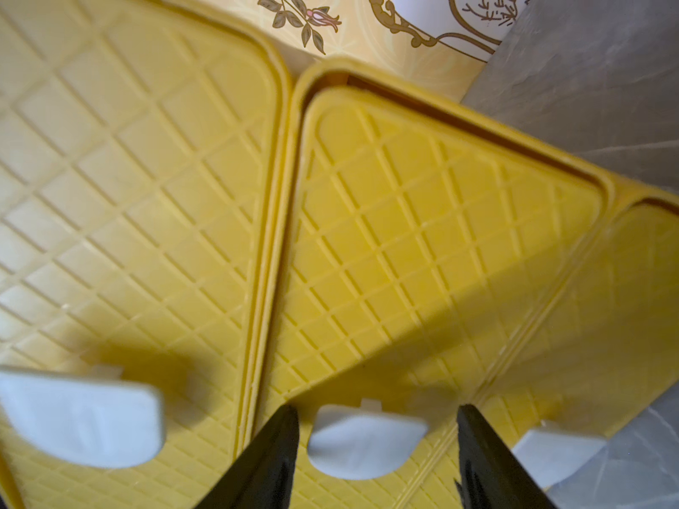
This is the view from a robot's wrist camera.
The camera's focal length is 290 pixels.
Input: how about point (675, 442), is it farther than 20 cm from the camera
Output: No
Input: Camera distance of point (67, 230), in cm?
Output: 7.0 cm
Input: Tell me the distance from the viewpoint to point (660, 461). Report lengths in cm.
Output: 9.5 cm
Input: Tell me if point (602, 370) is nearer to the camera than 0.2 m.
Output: Yes
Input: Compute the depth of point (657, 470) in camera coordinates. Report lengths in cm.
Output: 9.5 cm
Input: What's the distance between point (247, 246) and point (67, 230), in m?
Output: 0.038 m
